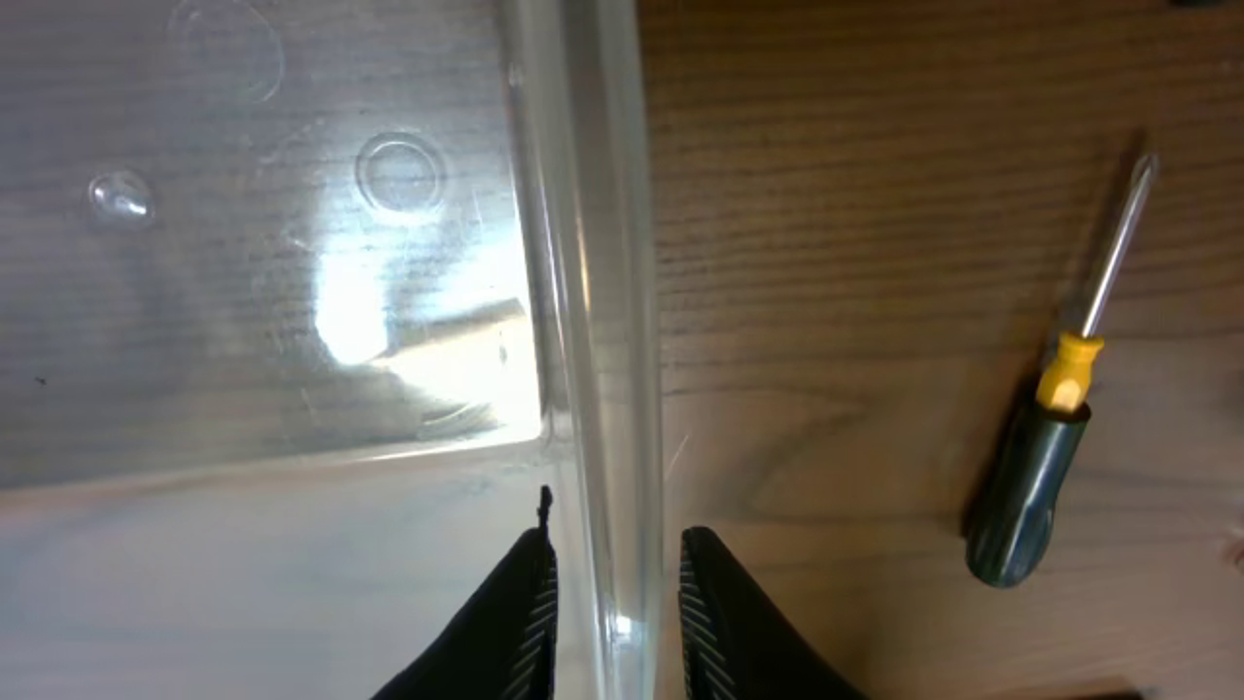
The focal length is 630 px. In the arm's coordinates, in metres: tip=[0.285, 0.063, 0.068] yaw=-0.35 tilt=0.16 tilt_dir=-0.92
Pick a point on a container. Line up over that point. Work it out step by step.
Container: at (331, 343)
Going straight down, the gripper lands at: (575, 324)
Gap right in the picture ≈ -0.063 m
Gap up in the picture ≈ -0.002 m
Picture right, in the arm's axes = (cos(yaw), sin(yaw)) = (cos(-0.35), sin(-0.35)) = (0.939, -0.343)
Picture up, in the arm's axes = (-sin(yaw), cos(yaw)) = (0.343, 0.939)
Move = gap right · picture right + gap up · picture up = -0.063 · (0.939, -0.343) + (-0.002) · (0.343, 0.939) = (-0.060, 0.020) m
Goal = tip + move = (0.285, 0.063) + (-0.060, 0.020) = (0.225, 0.083) m
Length of the move = √((-0.060)² + 0.020²) = 0.063 m
Lined up before the move (within 0.02 m)? 0.063 ≥ 0.02, so no
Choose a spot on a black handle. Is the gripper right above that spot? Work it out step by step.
Black handle: at (1013, 514)
Going straight down, the gripper lands at: (575, 324)
Gap right in the picture ≈ 0.138 m
Gap up in the picture ≈ -0.068 m
Picture right, in the arm's axes = (cos(yaw), sin(yaw)) = (cos(-0.35), sin(-0.35)) = (0.939, -0.343)
Picture up, in the arm's axes = (-sin(yaw), cos(yaw)) = (0.343, 0.939)
Move = gap right · picture right + gap up · picture up = 0.138 · (0.939, -0.343) + (-0.068) · (0.343, 0.939) = (0.106, -0.111) m
Goal = tip + move = (0.285, 0.063) + (0.106, -0.111) = (0.391, -0.048) m
Length of the move = √(0.106² + (-0.111)²) = 0.153 m
Lined up (within 0.02 m)? 0.153 ≥ 0.02, so no
